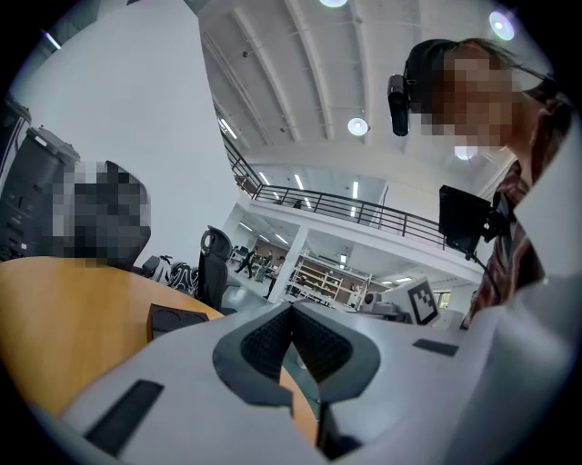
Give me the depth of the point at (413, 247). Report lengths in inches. About 116.5 in
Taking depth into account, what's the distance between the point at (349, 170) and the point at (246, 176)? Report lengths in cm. About 371.3 cm
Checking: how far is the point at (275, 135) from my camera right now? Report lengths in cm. About 513.6 cm
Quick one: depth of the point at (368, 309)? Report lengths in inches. About 6.6 in
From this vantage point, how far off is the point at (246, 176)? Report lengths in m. About 4.567 m
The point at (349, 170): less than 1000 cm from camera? Yep
